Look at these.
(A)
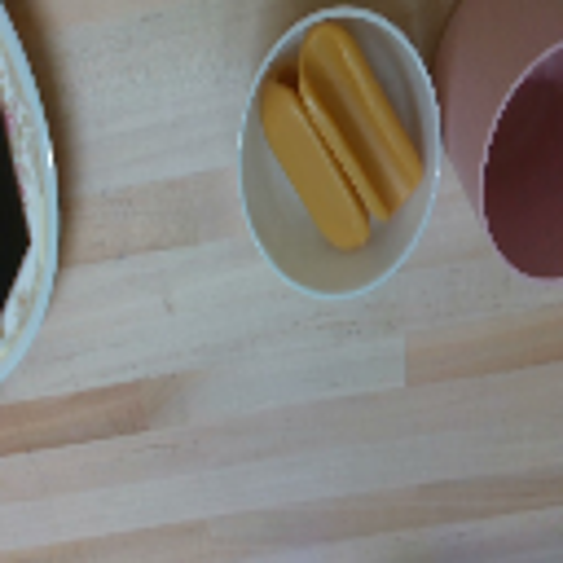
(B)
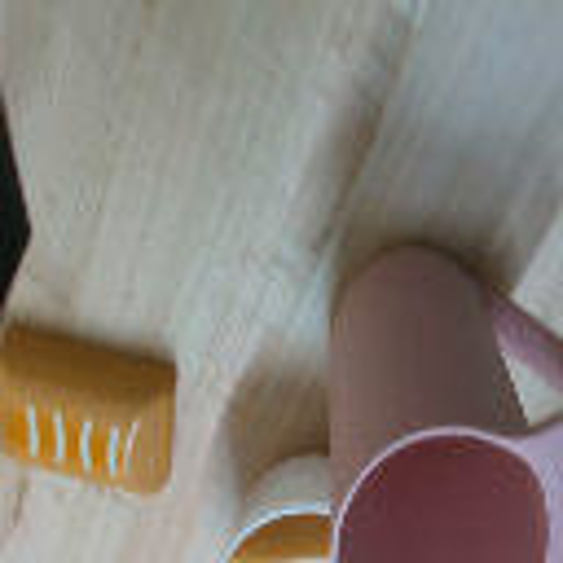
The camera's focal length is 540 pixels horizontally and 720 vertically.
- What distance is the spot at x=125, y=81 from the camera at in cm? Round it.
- 25 centimeters or so.
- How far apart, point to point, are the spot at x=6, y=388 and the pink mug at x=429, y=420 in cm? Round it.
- About 22 centimeters apart.
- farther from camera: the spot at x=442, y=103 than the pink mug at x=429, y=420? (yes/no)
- Yes
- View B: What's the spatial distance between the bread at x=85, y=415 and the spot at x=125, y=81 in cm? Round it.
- The distance is about 13 centimeters.
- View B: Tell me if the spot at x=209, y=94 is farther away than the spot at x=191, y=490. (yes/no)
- No
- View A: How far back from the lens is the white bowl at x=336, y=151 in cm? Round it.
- Close to 30 centimeters.
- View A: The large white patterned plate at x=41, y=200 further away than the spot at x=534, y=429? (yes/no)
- No
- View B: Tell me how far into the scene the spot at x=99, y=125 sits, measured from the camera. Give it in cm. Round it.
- About 26 centimeters.
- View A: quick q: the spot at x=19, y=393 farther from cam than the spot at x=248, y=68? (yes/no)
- Yes
